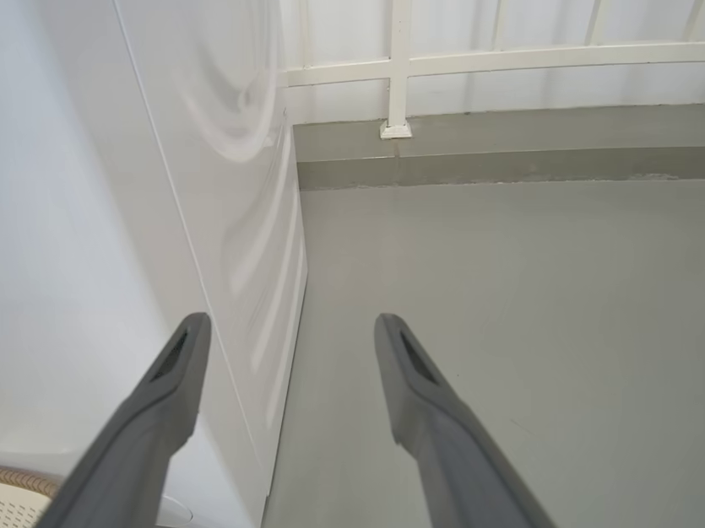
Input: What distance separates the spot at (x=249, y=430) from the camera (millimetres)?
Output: 350 millimetres
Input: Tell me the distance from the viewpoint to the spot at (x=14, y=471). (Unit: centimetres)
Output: 31.5 centimetres
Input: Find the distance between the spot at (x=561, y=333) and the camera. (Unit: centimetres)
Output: 65.7 centimetres
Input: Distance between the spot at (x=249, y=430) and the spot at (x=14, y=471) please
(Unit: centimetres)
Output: 22.2 centimetres
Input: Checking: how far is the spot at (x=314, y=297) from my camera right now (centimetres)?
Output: 71.9 centimetres
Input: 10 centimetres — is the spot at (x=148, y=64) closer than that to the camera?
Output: no
